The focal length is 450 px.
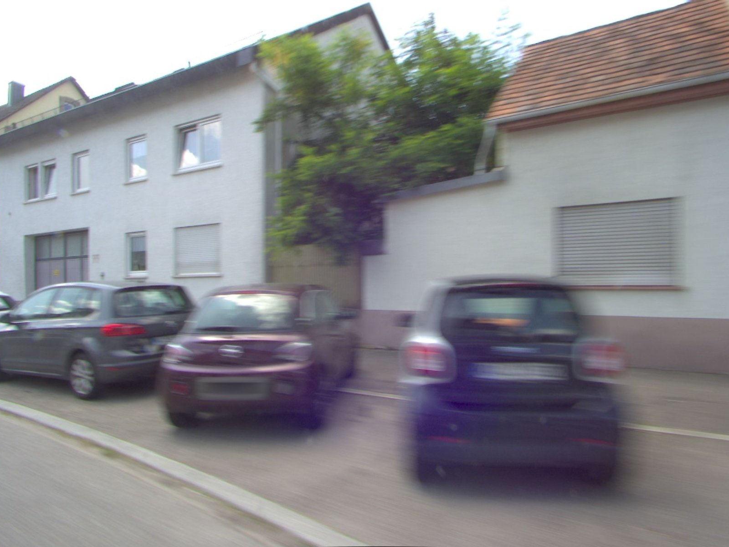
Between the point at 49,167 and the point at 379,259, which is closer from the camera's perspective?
the point at 379,259

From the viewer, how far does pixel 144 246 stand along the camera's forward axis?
1445 centimetres

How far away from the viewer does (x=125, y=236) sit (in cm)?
1466

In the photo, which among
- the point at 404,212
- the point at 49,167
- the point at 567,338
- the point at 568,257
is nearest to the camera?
the point at 567,338

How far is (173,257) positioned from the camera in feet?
44.1

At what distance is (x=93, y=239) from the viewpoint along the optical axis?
15552 mm

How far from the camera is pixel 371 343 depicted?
981 centimetres

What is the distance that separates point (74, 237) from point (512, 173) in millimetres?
16061

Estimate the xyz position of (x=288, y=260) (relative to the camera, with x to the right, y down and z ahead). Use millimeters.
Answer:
(-1913, -317, 11407)

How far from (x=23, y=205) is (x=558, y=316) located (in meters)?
21.2

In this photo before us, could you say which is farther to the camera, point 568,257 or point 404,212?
point 404,212

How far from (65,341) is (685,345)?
9190 millimetres

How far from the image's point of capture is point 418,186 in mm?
9263

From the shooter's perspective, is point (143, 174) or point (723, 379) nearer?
point (723, 379)

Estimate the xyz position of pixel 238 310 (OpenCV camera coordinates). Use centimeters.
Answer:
(-155, 43, 553)

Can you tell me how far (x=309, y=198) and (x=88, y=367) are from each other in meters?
4.54

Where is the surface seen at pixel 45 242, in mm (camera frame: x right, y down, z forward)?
(-12558, -1180, 18000)

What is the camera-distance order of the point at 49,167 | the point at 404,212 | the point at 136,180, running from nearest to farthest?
1. the point at 404,212
2. the point at 136,180
3. the point at 49,167

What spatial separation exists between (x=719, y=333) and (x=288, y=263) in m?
8.80

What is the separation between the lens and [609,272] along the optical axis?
294 inches

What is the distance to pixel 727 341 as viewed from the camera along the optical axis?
6549 mm

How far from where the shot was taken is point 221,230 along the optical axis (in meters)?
12.4

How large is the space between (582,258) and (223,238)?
29.4 ft
